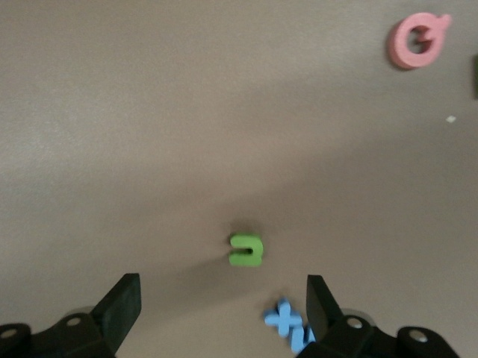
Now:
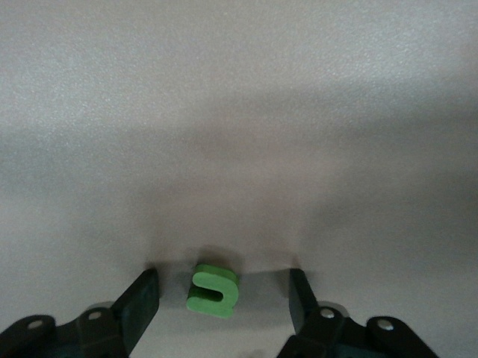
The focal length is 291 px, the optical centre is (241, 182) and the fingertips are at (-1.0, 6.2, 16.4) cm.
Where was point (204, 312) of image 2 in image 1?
[241, 264]
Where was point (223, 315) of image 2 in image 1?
[255, 264]
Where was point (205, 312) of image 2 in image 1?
[241, 264]
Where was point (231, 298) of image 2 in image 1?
[259, 251]
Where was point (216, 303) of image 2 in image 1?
[248, 256]
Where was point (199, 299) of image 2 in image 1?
[237, 255]
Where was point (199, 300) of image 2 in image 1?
[237, 256]
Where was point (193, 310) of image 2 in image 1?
[234, 264]
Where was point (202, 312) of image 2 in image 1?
[240, 264]
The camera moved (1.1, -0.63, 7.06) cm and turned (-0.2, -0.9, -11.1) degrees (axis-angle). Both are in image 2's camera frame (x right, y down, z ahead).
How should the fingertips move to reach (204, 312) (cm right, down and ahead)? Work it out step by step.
Same point in image 1: (241, 264)
Lens distortion: small
With the camera's turn undone = (241, 264) rotated by (0.2, 0.9, 11.1) degrees = (230, 262)
Shift in y = 262 - 312 = -50 px
Pixels from centre = 262 - 182 = 80 px
Depth = (focal length * move down - pixels from centre * move ahead) / shift = (291 * (-0.63) - 80 * 7.06) / (-50) = (-183.33 - 564.8) / (-50) = -748.13 / (-50) = 15.0 cm
Right of the camera = (x - centre x) * depth / focal length = (204 - 241) * 15.0 / 291 = -1.9 cm
Down from the camera = (y - centre y) * depth / focal length = (312 - 182) * 15.0 / 291 = 6.7 cm
Offset = (right, down, depth) - fingertips = (-1.9, 6.7, 15.0) - (-1.0, 6.2, 16.4) = (-0.9, 0.5, -1.4) cm
If I closed now, would that point be between the fingertips? yes
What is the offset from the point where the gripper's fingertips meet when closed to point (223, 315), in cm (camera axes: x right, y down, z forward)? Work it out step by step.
Same point in image 1: (255, 264)
Lens distortion: small
With the camera's turn undone = (255, 264) rotated by (0.2, 0.9, 11.1) degrees = (244, 265)
Shift in y = 265 - 315 = -50 px
Pixels from centre = 265 - 182 = 83 px
Depth = (focal length * move down - pixels from centre * move ahead) / shift = (291 * (-0.63) - 83 * 7.06) / (-50) = (-183.33 - 585.98) / (-50) = -769.31 / (-50) = 15.4 cm
Right of the camera ≈ -0.9 cm
Down from the camera ≈ 7.2 cm
Offset = (right, down, depth) - fingertips = (-0.9, 7.2, 15.4) - (-1.0, 6.2, 16.4) = (0.1, 1.0, -1.0) cm
If I closed now, would that point be between the fingertips? yes
